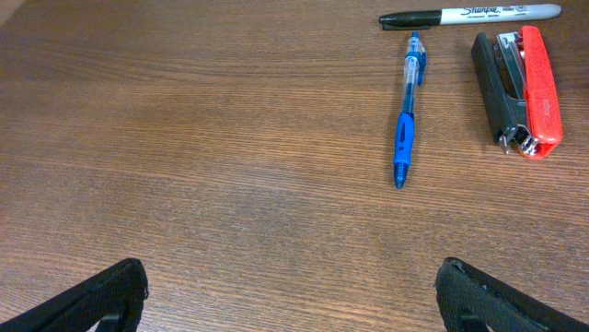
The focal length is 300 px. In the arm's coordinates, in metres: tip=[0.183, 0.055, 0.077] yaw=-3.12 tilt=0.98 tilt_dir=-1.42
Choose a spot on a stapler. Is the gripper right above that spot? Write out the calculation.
Stapler: at (510, 58)
Going straight down, the gripper lands at: (323, 301)
Gap right in the picture ≈ 0.140 m
Gap up in the picture ≈ 0.151 m
Picture right, in the arm's axes = (cos(yaw), sin(yaw)) = (cos(-3.12), sin(-3.12)) = (-1.000, -0.022)
Picture up, in the arm's axes = (-sin(yaw), cos(yaw)) = (0.022, -1.000)
Move = gap right * picture right + gap up * picture up = 0.140 * (-1.000, -0.022) + 0.151 * (0.022, -1.000) = (-0.137, -0.154) m
Target = tip + move = (0.183, 0.055) + (-0.137, -0.154) = (0.046, -0.099) m
Length of the move = sqrt((-0.137)^2 + (-0.154)^2) = 0.206 m
Lined up (within 0.02 m)? 0.206 >= 0.02, so no
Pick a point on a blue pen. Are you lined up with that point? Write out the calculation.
Blue pen: at (416, 59)
Going straight down, the gripper lands at: (323, 301)
Gap right in the picture ≈ 0.082 m
Gap up in the picture ≈ 0.171 m
Picture right, in the arm's axes = (cos(yaw), sin(yaw)) = (cos(-3.12), sin(-3.12)) = (-1.000, -0.022)
Picture up, in the arm's axes = (-sin(yaw), cos(yaw)) = (0.022, -1.000)
Move = gap right * picture right + gap up * picture up = 0.082 * (-1.000, -0.022) + 0.171 * (0.022, -1.000) = (-0.078, -0.173) m
Target = tip + move = (0.183, 0.055) + (-0.078, -0.173) = (0.105, -0.118) m
Length of the move = sqrt((-0.078)^2 + (-0.173)^2) = 0.190 m
Lined up (within 0.02 m)? 0.190 >= 0.02, so no
